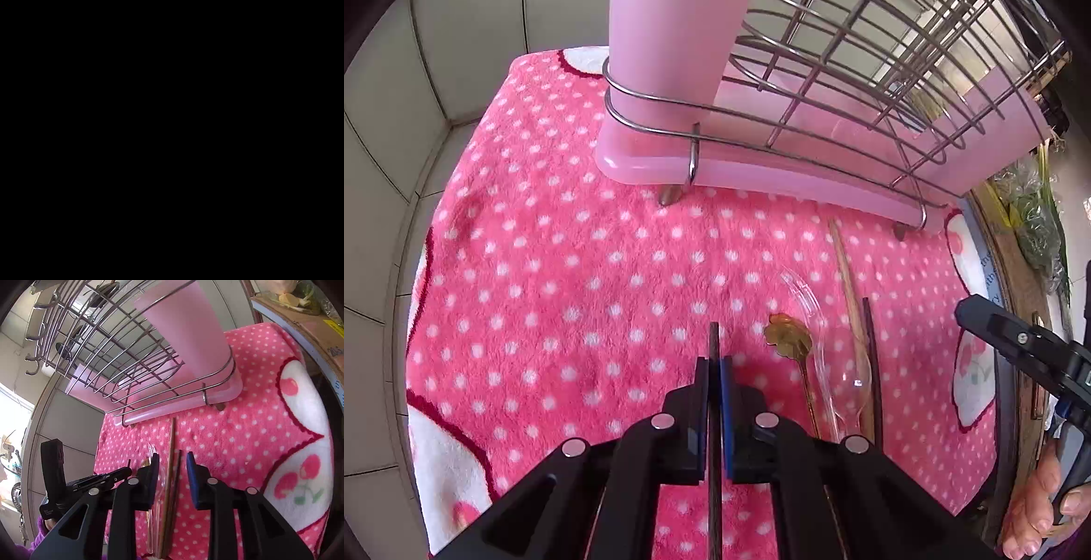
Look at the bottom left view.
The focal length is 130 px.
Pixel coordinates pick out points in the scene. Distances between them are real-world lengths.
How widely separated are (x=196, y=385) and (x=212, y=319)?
0.094 meters

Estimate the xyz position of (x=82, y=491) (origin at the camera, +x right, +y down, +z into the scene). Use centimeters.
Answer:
(-12.2, 9.3, 13.0)

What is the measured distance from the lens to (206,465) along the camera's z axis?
16.3 cm

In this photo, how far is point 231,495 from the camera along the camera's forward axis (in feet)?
0.201

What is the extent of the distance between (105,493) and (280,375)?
0.240 meters

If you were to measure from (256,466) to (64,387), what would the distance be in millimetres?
1115

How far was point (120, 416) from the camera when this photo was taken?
264 mm

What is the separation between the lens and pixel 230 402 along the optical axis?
17.6cm

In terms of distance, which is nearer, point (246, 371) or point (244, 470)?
point (244, 470)

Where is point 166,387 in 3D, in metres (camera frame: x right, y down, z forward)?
(-0.010, -0.056, 0.209)

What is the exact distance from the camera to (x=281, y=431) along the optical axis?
0.119m

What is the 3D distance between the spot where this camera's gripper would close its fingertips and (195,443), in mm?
66

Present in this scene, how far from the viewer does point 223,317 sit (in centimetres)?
63.0

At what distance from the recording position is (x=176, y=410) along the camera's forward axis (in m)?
0.190

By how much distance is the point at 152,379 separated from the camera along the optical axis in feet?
0.795

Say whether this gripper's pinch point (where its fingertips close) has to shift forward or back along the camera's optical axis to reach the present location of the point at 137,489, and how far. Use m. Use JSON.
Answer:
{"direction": "back", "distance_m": 0.057}

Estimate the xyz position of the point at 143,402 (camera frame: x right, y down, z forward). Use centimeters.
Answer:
(-5.1, -3.5, 22.8)

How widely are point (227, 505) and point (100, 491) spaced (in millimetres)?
74

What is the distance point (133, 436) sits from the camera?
27.0 centimetres

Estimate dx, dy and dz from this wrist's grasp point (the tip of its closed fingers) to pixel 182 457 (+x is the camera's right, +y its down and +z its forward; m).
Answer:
(0.013, 0.016, 0.060)

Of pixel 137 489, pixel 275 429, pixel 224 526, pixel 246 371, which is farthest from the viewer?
pixel 246 371

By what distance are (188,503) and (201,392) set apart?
150 millimetres

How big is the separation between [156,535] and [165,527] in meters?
0.029

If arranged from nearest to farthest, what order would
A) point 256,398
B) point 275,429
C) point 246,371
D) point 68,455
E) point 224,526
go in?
point 224,526
point 275,429
point 256,398
point 246,371
point 68,455

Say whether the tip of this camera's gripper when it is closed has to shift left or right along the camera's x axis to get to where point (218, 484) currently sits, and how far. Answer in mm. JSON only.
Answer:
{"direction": "right", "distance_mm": 28}

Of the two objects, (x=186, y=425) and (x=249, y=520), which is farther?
(x=186, y=425)
